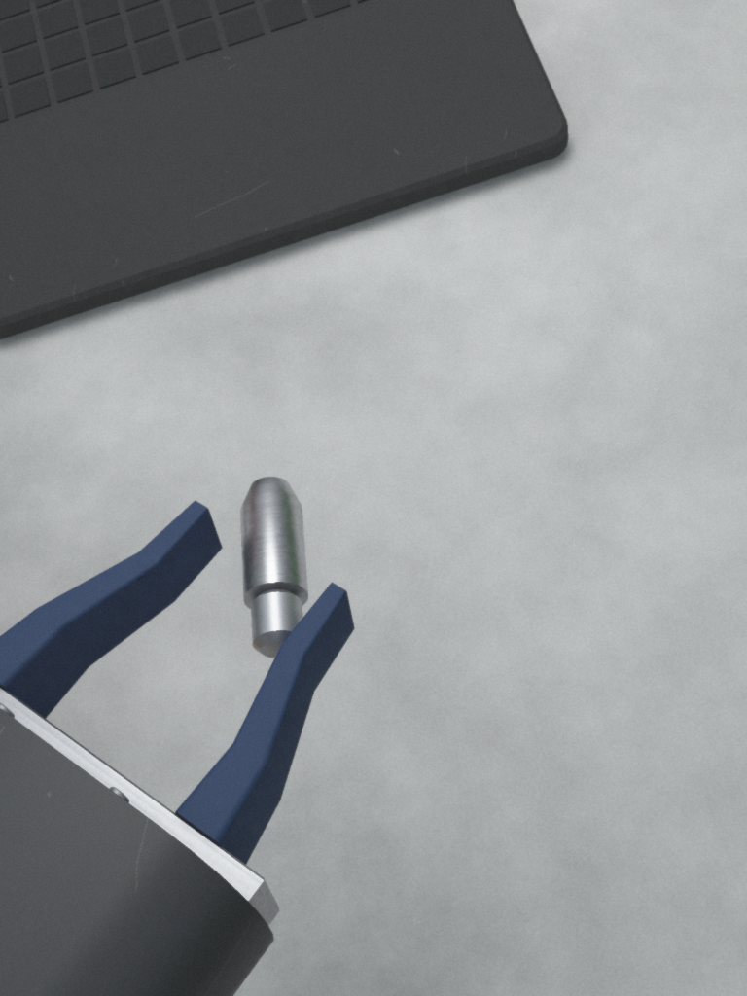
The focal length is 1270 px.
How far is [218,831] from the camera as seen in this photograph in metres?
0.26

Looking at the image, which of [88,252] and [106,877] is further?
[88,252]

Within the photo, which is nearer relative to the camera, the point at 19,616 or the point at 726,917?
the point at 726,917

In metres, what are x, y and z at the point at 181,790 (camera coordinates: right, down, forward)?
(-0.064, 0.097, 0.421)

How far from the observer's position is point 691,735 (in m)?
0.40

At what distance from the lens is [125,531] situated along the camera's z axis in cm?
46.2

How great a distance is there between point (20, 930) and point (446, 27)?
0.40 m

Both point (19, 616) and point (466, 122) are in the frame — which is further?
point (466, 122)

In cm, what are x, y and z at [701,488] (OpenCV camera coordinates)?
(11.3, -0.3, 43.5)

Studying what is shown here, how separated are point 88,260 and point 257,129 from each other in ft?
0.28

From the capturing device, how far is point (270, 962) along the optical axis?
0.39 m

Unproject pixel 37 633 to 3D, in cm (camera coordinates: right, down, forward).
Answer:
(-7.8, 3.1, 29.4)

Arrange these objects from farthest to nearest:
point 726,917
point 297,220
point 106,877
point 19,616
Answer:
1. point 297,220
2. point 19,616
3. point 726,917
4. point 106,877

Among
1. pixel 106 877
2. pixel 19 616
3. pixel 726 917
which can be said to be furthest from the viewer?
pixel 19 616

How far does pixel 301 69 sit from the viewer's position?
1.711 feet

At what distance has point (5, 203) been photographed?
1.697ft

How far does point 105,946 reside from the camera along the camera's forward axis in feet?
0.79

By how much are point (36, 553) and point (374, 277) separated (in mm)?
165

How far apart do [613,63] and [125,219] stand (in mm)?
206

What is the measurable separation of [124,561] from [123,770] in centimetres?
14.5

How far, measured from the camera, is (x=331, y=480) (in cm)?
45.8

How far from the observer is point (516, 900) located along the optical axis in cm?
39.1

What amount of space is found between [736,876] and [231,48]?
0.38 meters
